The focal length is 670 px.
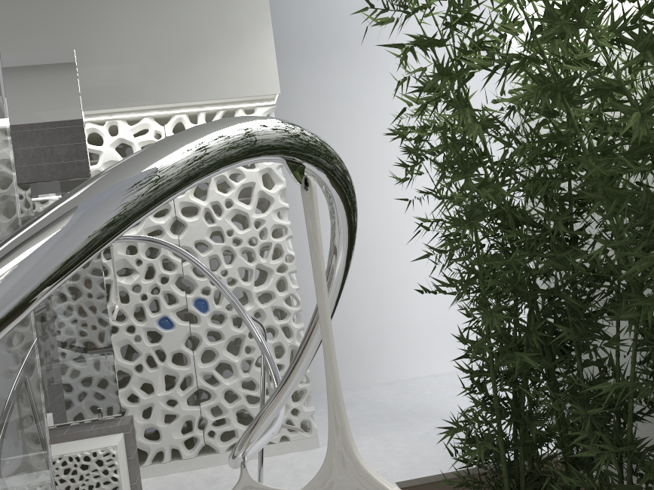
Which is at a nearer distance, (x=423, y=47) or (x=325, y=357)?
(x=325, y=357)

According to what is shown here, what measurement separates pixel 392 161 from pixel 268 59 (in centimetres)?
324

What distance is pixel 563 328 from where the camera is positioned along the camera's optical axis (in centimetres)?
308

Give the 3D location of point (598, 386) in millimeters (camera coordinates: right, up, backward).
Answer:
(1105, -576, -2718)

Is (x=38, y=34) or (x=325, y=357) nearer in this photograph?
(x=325, y=357)

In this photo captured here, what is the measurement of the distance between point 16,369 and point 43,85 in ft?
7.39

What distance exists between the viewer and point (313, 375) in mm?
8285

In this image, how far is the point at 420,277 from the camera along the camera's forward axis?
28.0 feet

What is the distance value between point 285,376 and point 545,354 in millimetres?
1897

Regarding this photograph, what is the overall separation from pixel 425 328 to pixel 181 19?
4.88 m

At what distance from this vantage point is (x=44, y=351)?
352cm

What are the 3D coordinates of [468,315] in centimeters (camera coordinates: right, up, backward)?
(101, -50, -477)

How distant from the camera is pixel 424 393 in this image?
758 cm

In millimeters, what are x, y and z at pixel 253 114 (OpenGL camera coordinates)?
(-661, 1179, -6018)

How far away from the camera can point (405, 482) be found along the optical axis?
492cm

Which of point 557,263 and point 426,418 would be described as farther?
point 426,418

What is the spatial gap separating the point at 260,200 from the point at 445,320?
11.0ft

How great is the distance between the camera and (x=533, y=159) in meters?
3.61

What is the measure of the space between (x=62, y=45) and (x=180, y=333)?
2.55m

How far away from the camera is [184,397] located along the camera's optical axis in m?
5.83

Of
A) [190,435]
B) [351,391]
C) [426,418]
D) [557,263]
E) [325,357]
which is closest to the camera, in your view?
[325,357]

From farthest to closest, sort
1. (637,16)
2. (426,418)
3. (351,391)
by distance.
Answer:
1. (351,391)
2. (426,418)
3. (637,16)

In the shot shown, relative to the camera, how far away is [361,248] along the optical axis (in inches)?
332
